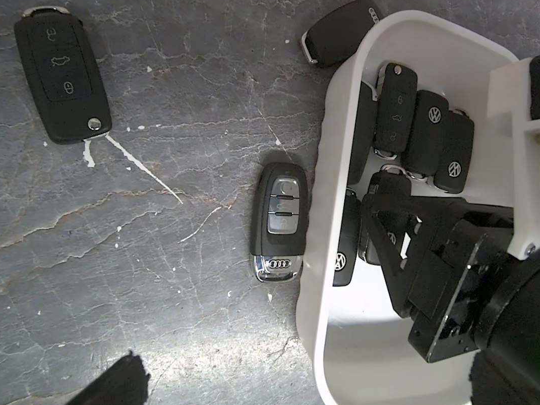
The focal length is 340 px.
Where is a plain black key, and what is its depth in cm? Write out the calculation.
Position in the image: (421, 155)
Edge pixels: (415, 176), (436, 93)
Size in the image = sqrt((436 - 415)^2 + (176 - 93)^2) = 86 px
Actual size: about 6.6 cm
Distance = focal length * actual size / size in the image = 340 * 6.6 / 86 = 26.1 cm
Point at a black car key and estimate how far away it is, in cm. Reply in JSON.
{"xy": [58, 60], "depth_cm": 18.1}
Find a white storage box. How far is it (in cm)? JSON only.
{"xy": [377, 384], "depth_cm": 24.4}
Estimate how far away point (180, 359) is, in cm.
22.6
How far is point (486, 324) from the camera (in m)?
0.157
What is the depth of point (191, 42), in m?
0.222
